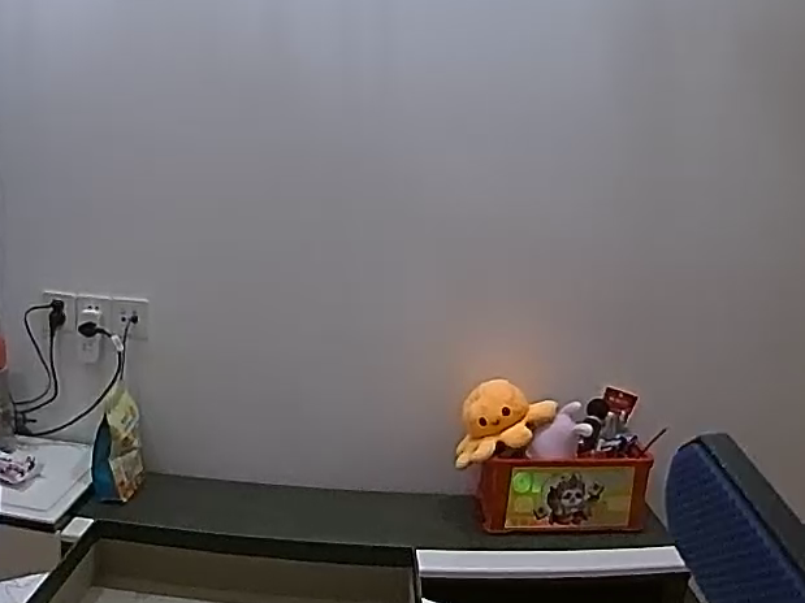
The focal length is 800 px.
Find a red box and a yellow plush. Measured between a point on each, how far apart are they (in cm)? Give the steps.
Red box: at (598, 493), depth ≈ 141.9 cm
Yellow plush: at (497, 411), depth ≈ 147.4 cm
Offset in the image plane ≈ 25.8 cm
Depth offset = 147.4 − 141.9 = 5.5 cm
Total distance = √(offset in the image plane² + depth offset²) = √(25.8² + 5.5²) = 26.4 cm
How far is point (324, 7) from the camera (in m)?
1.65
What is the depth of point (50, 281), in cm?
168.7
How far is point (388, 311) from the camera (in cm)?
164.7
